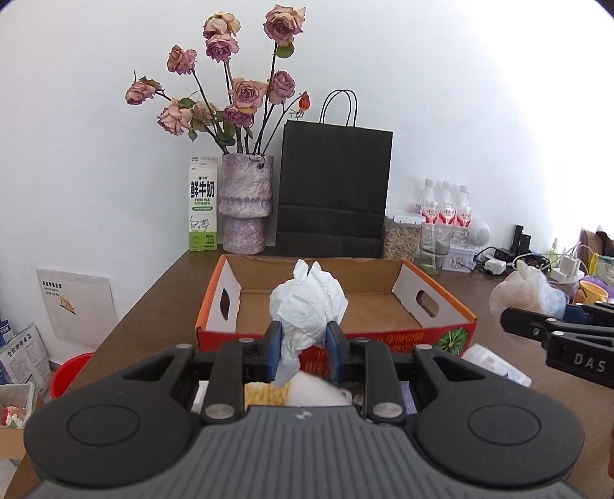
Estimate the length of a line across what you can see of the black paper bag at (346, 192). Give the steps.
True size: about 25.2 cm
Edge pixels: (279, 187), (386, 195)
Size in the image = sqrt((386 - 279)^2 + (195 - 187)^2) = 107 px
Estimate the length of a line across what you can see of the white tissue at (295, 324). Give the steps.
True size: about 3.3 cm
Edge pixels: (270, 302), (317, 343)
Size in the image = sqrt((317 - 270)^2 + (343 - 302)^2) = 62 px
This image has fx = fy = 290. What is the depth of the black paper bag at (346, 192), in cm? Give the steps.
Distance = focal length * true size / size in the image = 290 * 25.2 / 107 = 68.3 cm
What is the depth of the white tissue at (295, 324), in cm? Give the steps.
Distance = focal length * true size / size in the image = 290 * 3.3 / 62 = 15.4 cm
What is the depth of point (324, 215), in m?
0.674
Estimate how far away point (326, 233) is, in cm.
68.6
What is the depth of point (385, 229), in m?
0.701
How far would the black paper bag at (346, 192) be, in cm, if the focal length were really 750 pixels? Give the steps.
Distance = focal length * true size / size in the image = 750 * 25.2 / 107 = 176.6 cm
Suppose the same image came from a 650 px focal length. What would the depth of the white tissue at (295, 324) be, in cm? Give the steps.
Distance = focal length * true size / size in the image = 650 * 3.3 / 62 = 34.6 cm
